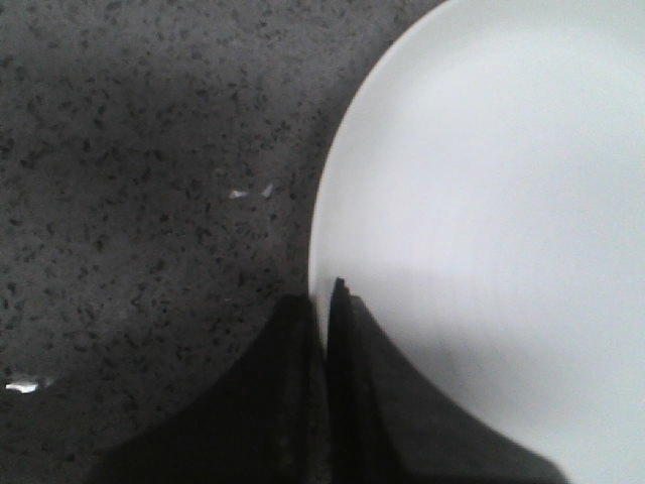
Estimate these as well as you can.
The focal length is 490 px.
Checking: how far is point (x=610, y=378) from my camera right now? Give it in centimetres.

Estimated at 17cm.

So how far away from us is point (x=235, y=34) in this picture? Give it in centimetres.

15cm or so.

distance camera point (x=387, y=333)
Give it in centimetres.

It's about 15cm away.

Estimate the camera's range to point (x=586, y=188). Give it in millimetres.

Roughly 172mm from the viewpoint.

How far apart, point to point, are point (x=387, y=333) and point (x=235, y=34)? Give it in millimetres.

It comes to 99mm.

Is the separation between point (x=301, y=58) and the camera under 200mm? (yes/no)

yes

